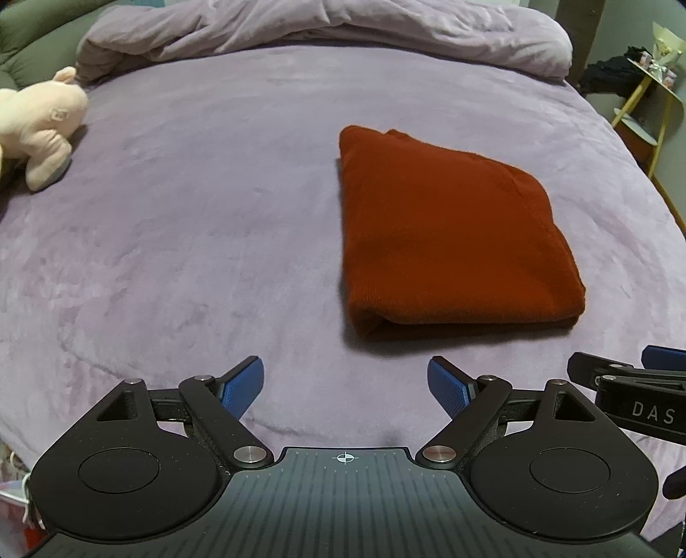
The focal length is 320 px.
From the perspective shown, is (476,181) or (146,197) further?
(146,197)

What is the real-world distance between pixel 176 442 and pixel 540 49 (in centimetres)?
105.4

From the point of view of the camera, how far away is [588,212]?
13.58 inches

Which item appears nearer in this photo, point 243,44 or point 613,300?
point 613,300

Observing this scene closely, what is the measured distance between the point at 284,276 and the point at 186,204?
0.169 metres

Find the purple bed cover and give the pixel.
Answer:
(193,214)

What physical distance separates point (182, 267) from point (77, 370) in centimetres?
15.8

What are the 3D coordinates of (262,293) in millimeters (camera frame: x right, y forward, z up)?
(-70, 277, -9)

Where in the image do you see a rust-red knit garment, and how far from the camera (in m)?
(450,231), 0.252 m

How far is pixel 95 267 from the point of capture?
289 millimetres

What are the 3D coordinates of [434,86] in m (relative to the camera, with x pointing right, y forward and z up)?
(0.185, 0.535, 0.392)

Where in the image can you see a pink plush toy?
[38, 125]

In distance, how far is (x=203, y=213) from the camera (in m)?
0.333

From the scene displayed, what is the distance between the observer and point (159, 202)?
0.345m

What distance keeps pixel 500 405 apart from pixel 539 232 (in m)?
0.236

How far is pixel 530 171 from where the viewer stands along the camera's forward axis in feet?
1.266

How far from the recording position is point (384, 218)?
0.849ft

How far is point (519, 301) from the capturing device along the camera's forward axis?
22.8cm

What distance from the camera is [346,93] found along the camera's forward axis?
1.627ft

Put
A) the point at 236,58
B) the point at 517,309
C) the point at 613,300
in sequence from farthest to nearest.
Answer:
the point at 236,58, the point at 613,300, the point at 517,309
